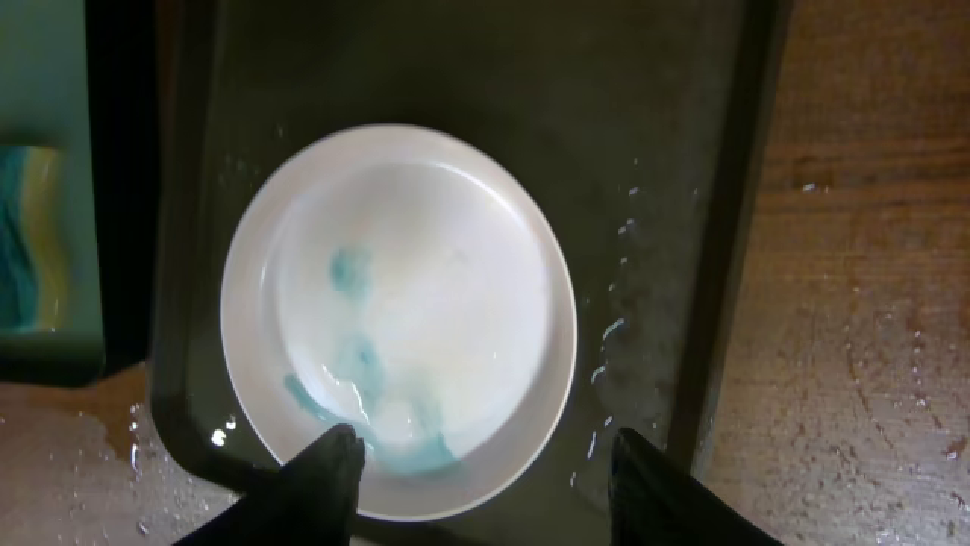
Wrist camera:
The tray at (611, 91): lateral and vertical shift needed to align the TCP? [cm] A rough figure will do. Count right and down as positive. [6, -5]
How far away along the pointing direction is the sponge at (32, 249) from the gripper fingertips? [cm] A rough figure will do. 21
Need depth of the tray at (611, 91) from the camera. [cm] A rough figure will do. 22
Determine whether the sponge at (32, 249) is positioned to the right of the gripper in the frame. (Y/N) N.
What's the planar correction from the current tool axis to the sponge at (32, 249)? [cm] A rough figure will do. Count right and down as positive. [-28, 4]
